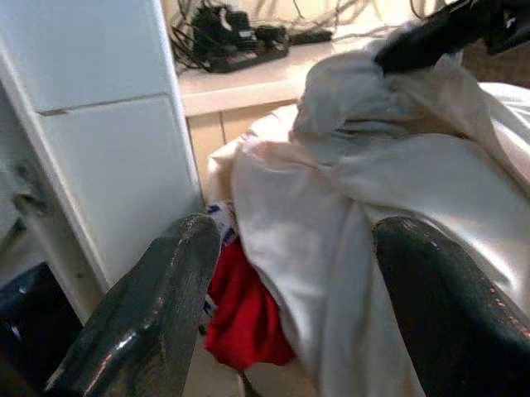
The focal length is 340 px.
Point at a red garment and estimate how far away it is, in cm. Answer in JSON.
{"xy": [244, 323], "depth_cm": 26.4}
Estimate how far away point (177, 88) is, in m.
0.339
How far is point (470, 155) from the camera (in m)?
0.232
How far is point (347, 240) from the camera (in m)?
0.255
